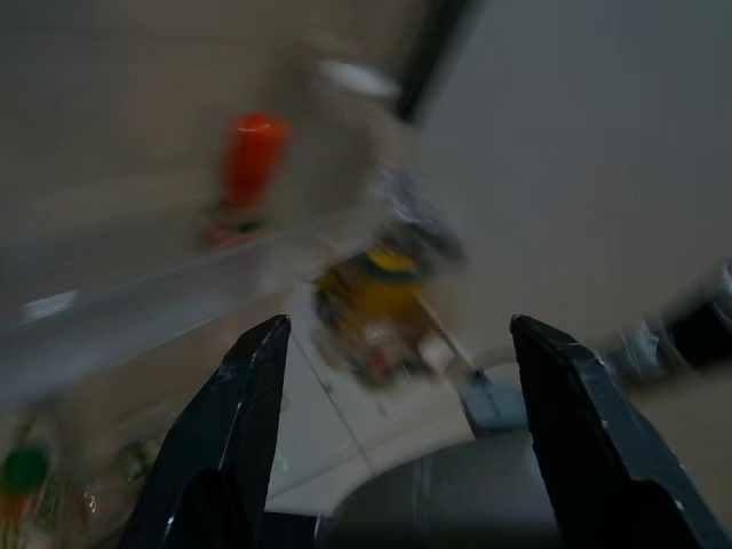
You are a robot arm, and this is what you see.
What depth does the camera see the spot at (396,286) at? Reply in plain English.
Around 0.920 m.
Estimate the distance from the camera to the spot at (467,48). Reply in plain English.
I'd say 0.865 m.
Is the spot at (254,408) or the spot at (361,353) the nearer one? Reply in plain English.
The spot at (254,408) is the nearer one.
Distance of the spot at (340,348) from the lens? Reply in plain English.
0.938 m or so.
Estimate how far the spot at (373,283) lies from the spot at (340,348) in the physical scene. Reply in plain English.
The distance is about 0.150 m.
